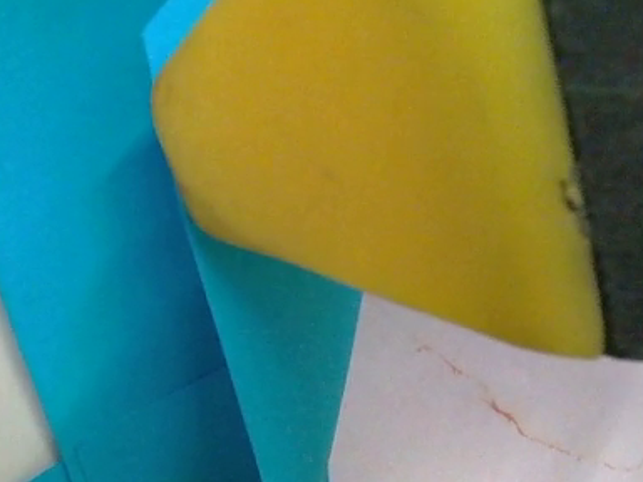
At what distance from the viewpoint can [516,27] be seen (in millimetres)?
36

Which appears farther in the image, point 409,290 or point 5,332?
point 5,332

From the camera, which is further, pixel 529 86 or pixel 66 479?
pixel 66 479

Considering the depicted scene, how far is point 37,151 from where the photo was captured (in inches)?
3.19

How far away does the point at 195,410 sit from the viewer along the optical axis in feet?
0.297

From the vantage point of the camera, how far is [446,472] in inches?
4.82

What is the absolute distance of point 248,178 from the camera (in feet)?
0.169

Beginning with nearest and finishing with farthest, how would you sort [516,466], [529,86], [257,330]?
[529,86] → [257,330] → [516,466]

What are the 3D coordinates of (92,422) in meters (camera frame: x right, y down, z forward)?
(-0.029, 0.023, 0.082)

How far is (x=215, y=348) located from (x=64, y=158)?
1.27 inches

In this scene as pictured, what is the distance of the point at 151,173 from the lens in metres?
0.090

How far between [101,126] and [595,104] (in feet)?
0.215

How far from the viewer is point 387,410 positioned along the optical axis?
0.115 meters

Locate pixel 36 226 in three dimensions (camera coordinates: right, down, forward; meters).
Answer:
(-0.034, -0.002, 0.080)

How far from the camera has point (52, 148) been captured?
82 mm

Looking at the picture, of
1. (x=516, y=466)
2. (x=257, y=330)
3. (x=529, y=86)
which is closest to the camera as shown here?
(x=529, y=86)

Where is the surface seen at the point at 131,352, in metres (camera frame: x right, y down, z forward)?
(-0.025, 0.015, 0.086)

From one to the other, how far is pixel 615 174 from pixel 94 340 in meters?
0.066

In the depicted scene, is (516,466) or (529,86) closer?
(529,86)

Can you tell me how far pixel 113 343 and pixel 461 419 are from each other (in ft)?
0.236

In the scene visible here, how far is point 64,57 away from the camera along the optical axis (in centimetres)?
8.3

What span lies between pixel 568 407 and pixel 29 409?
0.386ft
